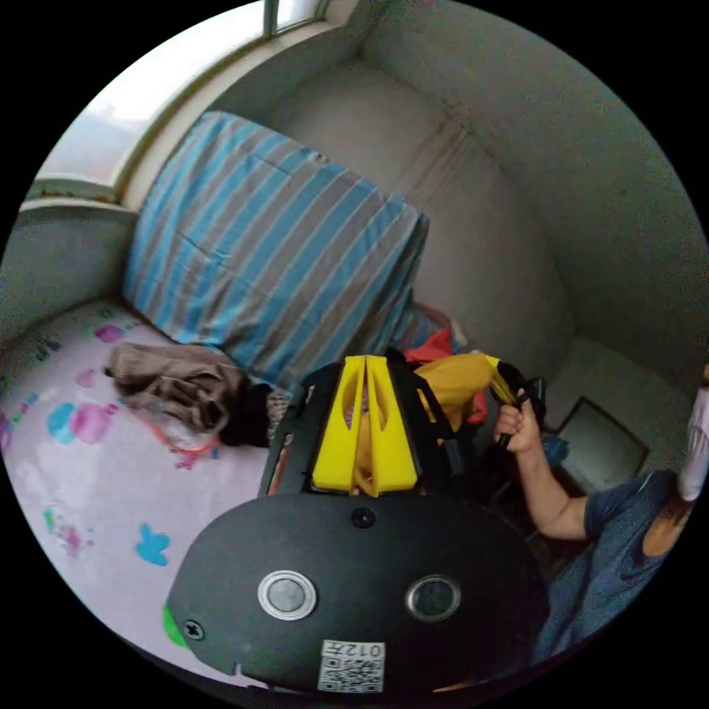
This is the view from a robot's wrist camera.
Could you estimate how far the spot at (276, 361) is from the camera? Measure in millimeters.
Seen from the camera, the spot at (276, 361) lies at a depth of 771 millimeters.
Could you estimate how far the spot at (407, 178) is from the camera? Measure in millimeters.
Seen from the camera, the spot at (407, 178) lies at a depth of 1086 millimeters.
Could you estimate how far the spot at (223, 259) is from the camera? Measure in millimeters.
Seen from the camera, the spot at (223, 259) lies at a depth of 587 millimeters.
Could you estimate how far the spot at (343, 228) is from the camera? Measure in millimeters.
Seen from the camera, the spot at (343, 228) lies at a depth of 652 millimeters.
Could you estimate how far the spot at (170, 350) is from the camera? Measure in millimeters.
Seen from the camera, the spot at (170, 350) lies at a depth of 550 millimeters.
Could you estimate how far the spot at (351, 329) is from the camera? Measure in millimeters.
Seen from the camera, the spot at (351, 329) lies at a depth of 795 millimeters.
